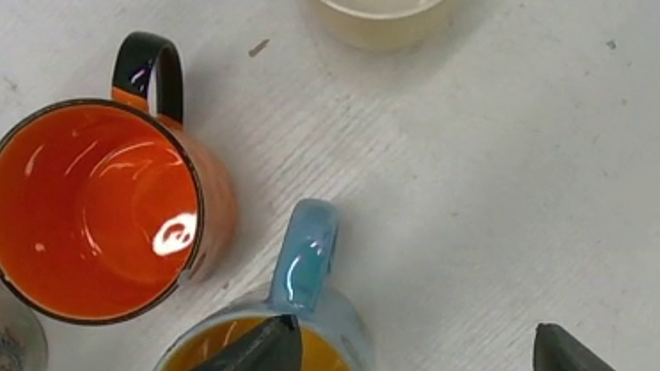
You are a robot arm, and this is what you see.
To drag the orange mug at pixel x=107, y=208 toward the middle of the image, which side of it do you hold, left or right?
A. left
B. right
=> B
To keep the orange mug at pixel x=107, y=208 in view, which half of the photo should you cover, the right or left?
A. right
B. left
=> A
